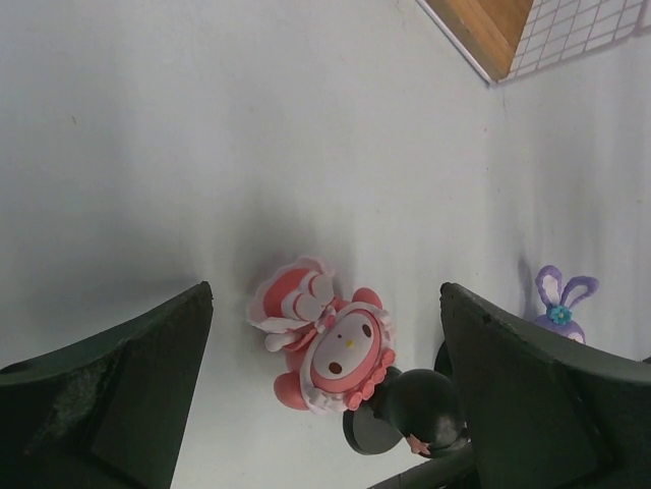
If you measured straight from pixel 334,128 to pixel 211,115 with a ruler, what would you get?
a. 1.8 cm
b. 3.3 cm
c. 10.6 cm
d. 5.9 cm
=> d. 5.9 cm
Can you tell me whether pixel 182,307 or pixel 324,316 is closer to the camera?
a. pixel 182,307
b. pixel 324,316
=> a. pixel 182,307
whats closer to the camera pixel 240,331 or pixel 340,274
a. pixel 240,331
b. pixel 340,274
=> a. pixel 240,331
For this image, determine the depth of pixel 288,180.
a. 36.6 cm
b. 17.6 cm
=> b. 17.6 cm
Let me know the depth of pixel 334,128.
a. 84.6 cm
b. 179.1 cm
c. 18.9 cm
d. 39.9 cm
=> c. 18.9 cm
